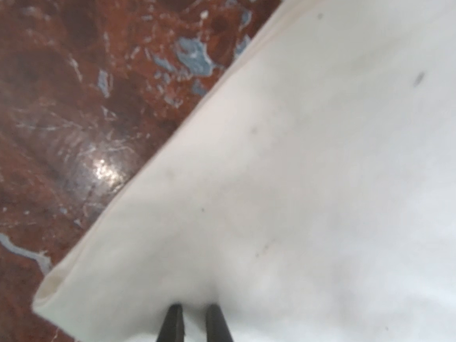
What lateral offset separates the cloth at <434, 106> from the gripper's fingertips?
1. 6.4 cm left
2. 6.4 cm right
2

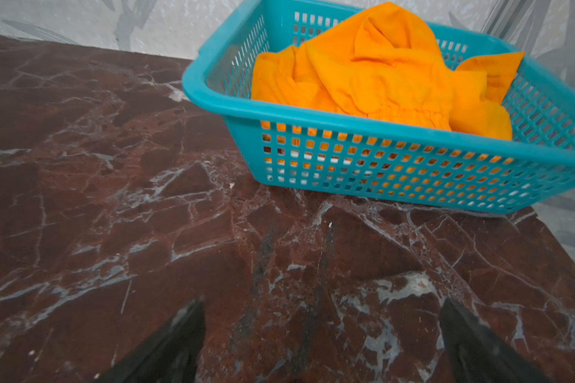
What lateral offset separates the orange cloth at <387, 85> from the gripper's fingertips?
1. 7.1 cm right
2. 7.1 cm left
1

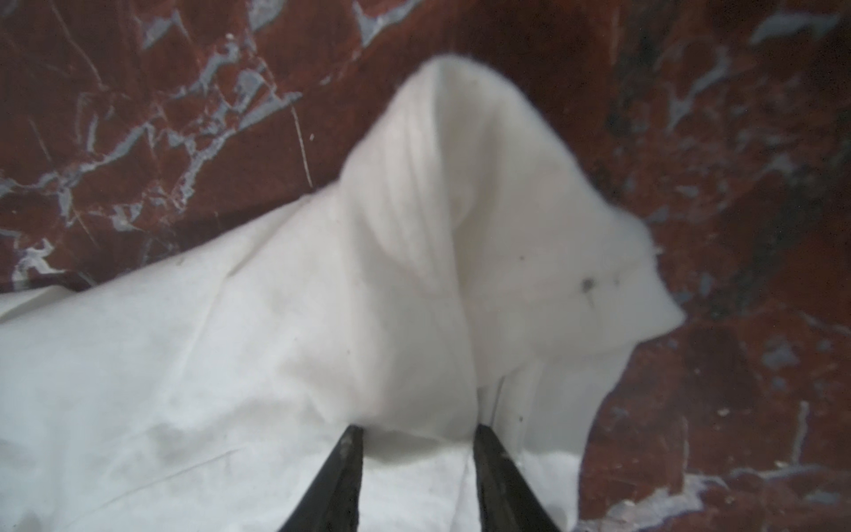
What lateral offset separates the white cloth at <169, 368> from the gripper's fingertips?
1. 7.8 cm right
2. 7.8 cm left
2

